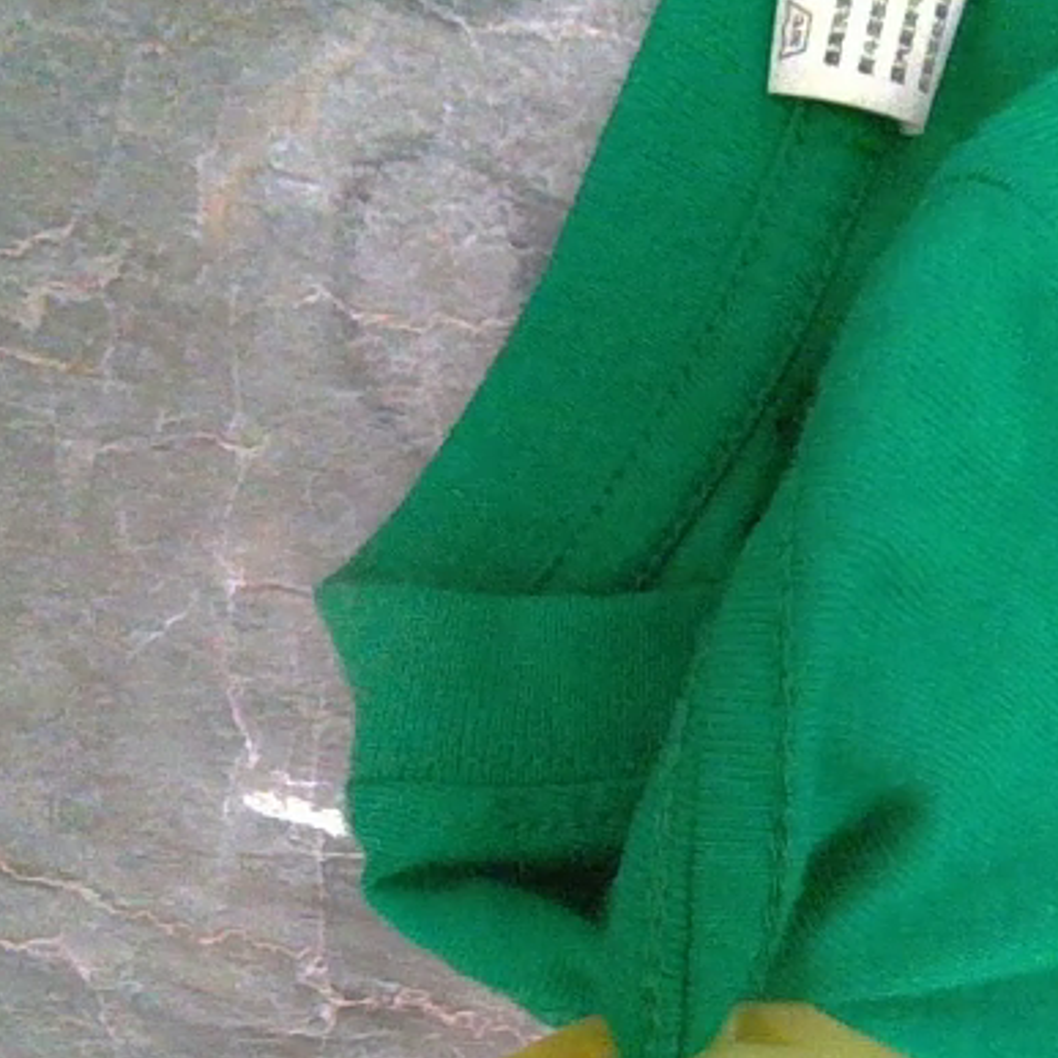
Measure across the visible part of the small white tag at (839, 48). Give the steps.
Actual span ≈ 1.6 cm
Opposite edges: (776, 41), (945, 60)
Span in pixels = sqrt((945 - 776)^2 + (60 - 41)^2) = 170 px
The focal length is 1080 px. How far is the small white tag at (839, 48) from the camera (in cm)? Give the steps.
Distance = focal length * actual span / span in pixels = 1080 * 1.6 / 170 = 10.2 cm
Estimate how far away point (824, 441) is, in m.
0.100
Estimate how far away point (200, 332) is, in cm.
11.7
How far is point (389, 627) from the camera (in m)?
0.110
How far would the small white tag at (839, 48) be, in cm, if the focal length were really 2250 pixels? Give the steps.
Distance = focal length * actual span / span in pixels = 2250 * 1.6 / 170 = 21.2 cm
